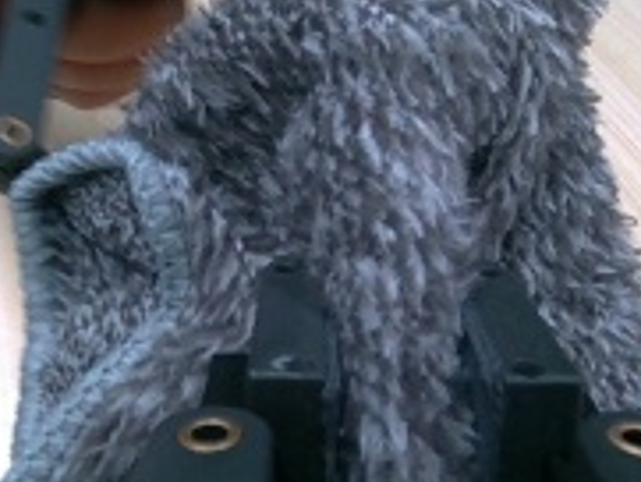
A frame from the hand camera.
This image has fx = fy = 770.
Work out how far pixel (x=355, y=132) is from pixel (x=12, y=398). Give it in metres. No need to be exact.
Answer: 0.16
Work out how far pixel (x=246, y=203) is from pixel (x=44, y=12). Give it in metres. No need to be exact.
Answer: 0.07
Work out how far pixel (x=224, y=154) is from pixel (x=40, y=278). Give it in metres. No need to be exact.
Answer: 0.04
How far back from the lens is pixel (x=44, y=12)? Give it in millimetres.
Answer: 145
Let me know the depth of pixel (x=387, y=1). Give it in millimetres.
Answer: 99
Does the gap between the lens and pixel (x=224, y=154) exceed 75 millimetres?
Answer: yep
